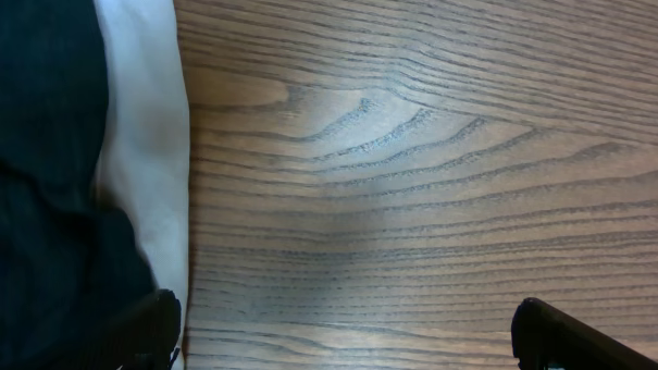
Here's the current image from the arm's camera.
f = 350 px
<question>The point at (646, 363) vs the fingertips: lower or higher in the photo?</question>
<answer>In the photo, the point at (646, 363) appears lower than the fingertips.</answer>
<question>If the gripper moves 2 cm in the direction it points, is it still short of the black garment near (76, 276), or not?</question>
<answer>yes</answer>
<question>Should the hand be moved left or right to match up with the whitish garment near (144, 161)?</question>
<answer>Left.</answer>
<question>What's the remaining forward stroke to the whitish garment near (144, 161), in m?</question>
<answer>0.061 m.</answer>
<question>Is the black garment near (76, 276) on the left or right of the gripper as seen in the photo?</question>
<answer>Going by the photo, left.</answer>
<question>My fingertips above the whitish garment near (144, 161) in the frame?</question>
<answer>No.</answer>
